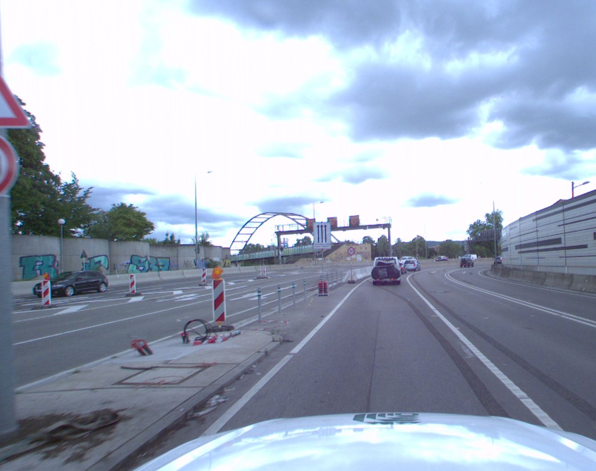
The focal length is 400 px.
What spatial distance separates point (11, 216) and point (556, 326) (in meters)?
35.2

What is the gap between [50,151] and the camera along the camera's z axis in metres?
4.31

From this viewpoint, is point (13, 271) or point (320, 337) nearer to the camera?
point (320, 337)

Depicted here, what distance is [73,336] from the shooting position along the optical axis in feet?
35.9

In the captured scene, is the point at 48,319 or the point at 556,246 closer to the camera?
the point at 48,319

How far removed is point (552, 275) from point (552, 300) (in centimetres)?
871

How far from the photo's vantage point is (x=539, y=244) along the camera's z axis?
2635 cm

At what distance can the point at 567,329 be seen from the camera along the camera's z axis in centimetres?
783

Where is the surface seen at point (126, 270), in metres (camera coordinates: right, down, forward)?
(-16.41, 3.65, 44.37)

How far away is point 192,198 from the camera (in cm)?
4729

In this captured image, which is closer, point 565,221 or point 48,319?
point 48,319

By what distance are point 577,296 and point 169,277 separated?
119 feet

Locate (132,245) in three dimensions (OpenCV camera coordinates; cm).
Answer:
(-1599, 116, 4515)

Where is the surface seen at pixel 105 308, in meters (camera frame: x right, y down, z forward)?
(-7.59, 3.03, 18.37)

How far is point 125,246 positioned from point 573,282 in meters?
40.4

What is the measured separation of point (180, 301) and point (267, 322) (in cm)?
949

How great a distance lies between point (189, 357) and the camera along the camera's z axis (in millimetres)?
6977

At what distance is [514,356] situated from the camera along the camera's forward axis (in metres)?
5.83

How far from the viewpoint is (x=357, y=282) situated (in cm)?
3067

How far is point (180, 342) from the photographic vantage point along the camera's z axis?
869 cm

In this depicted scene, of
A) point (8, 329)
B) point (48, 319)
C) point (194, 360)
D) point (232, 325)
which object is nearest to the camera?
point (194, 360)

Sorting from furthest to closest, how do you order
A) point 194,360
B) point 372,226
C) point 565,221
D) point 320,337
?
point 372,226, point 565,221, point 320,337, point 194,360

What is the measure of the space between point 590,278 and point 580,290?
90 centimetres
